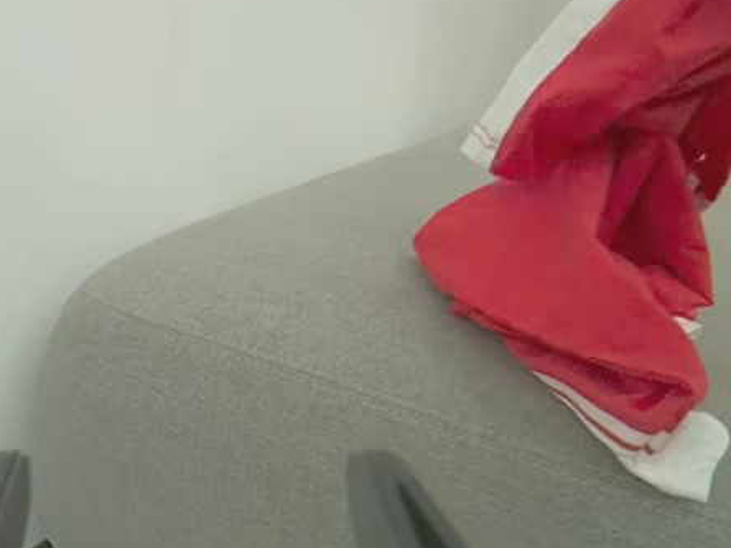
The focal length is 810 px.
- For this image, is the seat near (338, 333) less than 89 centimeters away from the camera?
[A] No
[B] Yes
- B
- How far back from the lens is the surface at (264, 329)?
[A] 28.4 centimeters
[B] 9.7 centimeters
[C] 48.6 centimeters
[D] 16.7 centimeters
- C
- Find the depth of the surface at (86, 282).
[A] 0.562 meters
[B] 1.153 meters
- A
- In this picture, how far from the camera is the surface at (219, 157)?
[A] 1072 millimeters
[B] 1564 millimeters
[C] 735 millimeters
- C
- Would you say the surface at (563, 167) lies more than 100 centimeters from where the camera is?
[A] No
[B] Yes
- A
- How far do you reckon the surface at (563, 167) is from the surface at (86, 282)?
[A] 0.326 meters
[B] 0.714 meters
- A
